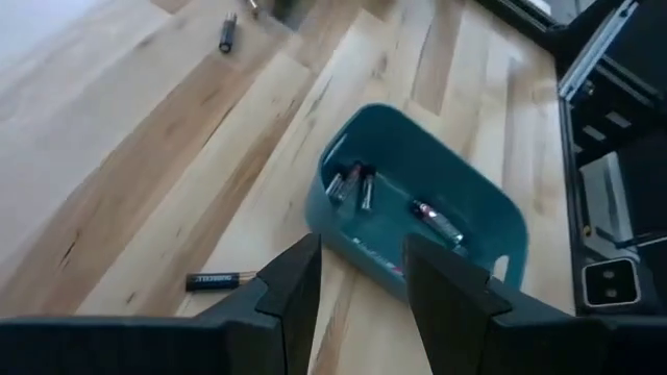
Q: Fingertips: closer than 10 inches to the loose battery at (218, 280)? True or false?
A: True.
